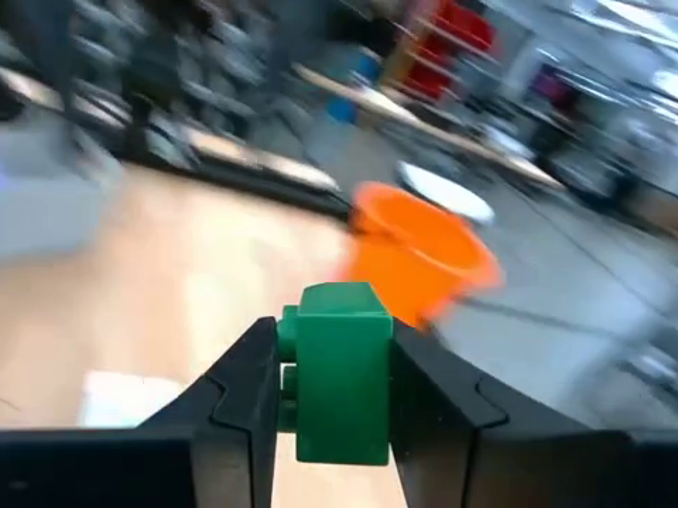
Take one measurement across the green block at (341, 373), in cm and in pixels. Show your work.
Physical size ≈ 1.8 cm
Edges: (294, 373), (387, 373)
Apparent size = 387 - 294 = 93 px
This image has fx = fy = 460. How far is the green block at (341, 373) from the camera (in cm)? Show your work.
Distance = focal length × physical size / apparent size = 460 × 1.8 / 93 = 8.9 cm
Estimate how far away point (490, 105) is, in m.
4.19
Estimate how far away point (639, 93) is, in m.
4.56
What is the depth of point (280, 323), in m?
0.10
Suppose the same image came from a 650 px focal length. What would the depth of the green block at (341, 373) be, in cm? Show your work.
Distance = focal length × physical size / apparent size = 650 × 1.8 / 93 = 12.6 cm
